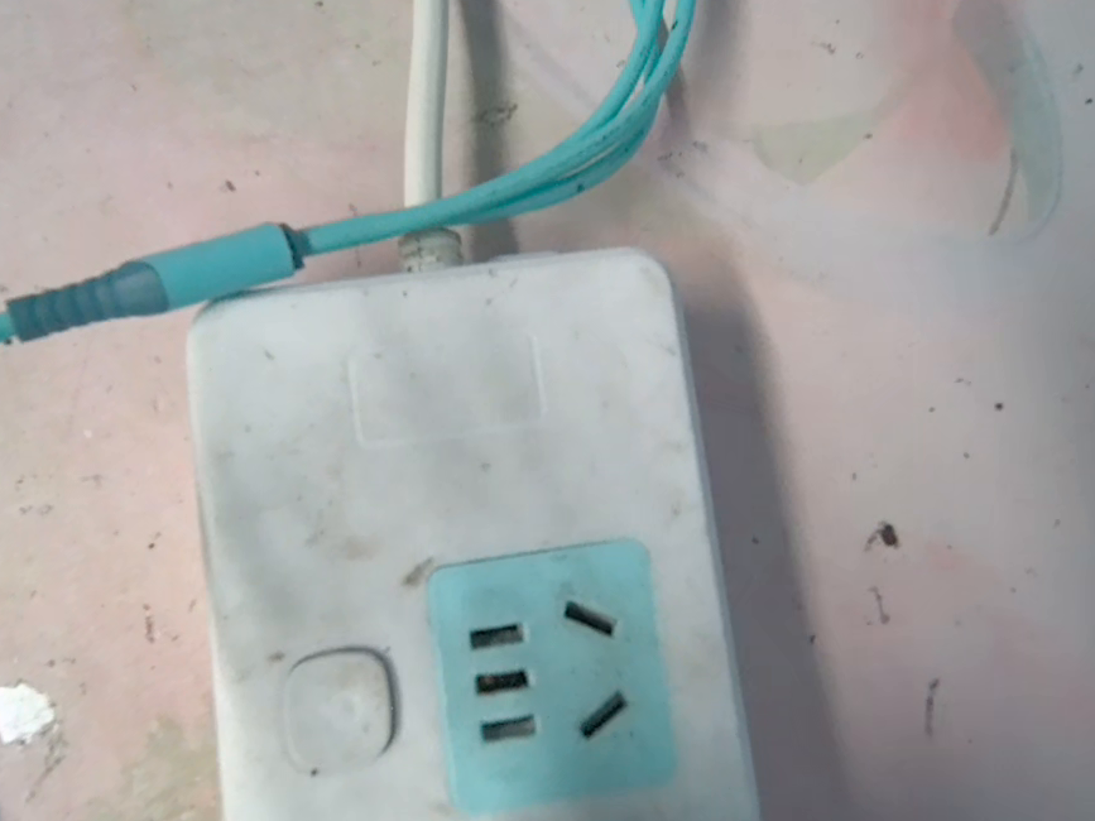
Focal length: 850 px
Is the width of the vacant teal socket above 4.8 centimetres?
No.
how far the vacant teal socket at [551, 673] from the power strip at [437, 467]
3.2 centimetres.
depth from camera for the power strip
12.5 centimetres.
